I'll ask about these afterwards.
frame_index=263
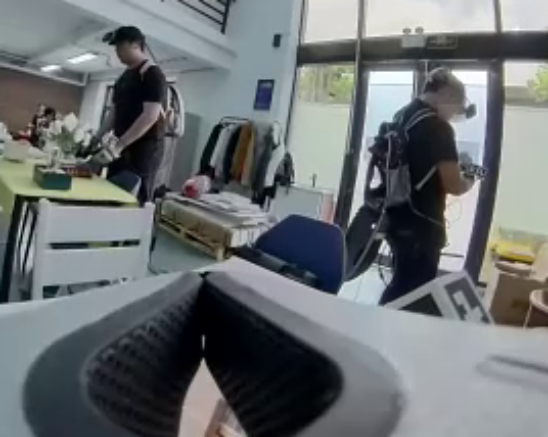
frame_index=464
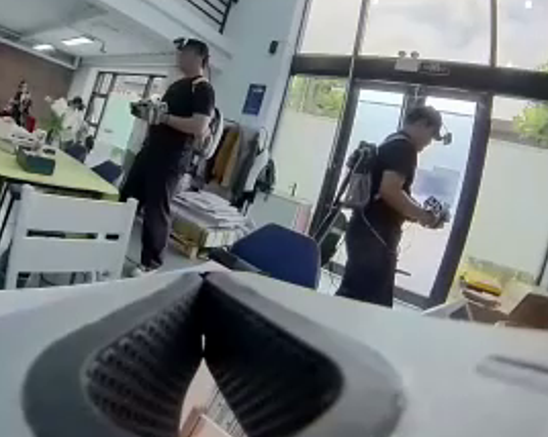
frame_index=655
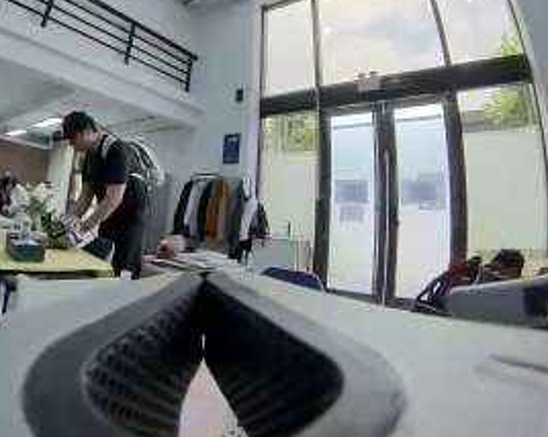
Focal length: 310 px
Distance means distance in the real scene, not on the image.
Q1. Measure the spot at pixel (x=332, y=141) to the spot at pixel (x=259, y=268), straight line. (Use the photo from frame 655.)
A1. 1.84 m

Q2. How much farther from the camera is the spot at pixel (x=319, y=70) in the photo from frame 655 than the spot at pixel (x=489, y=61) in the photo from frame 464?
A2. 0.98 m

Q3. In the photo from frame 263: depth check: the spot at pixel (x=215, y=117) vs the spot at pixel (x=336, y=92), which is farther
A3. The spot at pixel (x=215, y=117)

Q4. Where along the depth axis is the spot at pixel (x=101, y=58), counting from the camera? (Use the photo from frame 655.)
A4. 2.92 m

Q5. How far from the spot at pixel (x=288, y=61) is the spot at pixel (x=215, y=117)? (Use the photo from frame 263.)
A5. 1.48 m

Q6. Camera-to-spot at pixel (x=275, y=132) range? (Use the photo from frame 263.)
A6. 3.87 m

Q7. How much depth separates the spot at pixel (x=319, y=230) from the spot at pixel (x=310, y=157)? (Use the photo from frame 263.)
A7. 2.64 m

